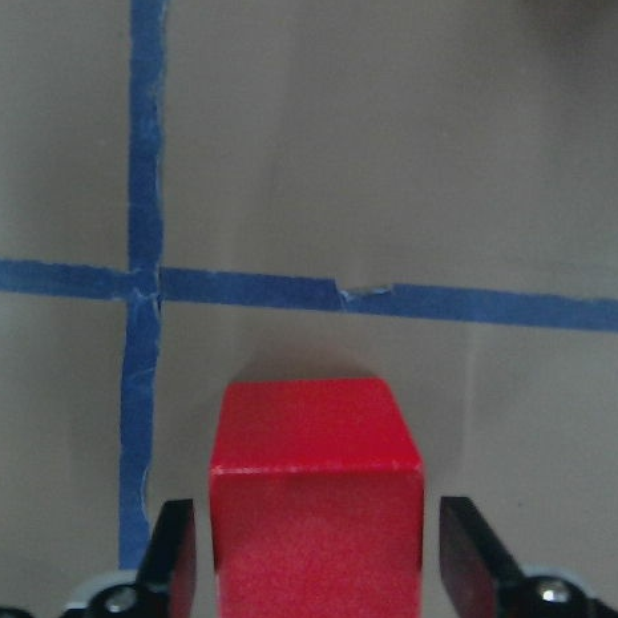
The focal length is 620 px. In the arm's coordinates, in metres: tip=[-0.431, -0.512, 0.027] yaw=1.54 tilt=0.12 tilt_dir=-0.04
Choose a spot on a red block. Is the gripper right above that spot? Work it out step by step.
Red block: pixel (318, 465)
Spot straight below the gripper: (314, 529)
Error right in the image ≈ -0.001 m
Error up in the image ≈ 0.027 m
Image right, in the arm's axes = (cos(yaw), sin(yaw)) = (cos(1.54), sin(1.54)) = (0.031, 1.000)
Image up, in the arm's axes = (-sin(yaw), cos(yaw)) = (-1.000, 0.031)
Move = error right × image right + error up × image up = -0.001 × (0.031, 1.000) + 0.027 × (-1.000, 0.031) = (-0.027, 0.000) m
Goal = tip + move = (-0.431, -0.512) + (-0.027, 0.000) = (-0.458, -0.512) m
Distance to move = √((-0.027)² + 0.000²) = 0.027 m
Lined up (within 0.02 m)? 0.027 ≥ 0.02, so no
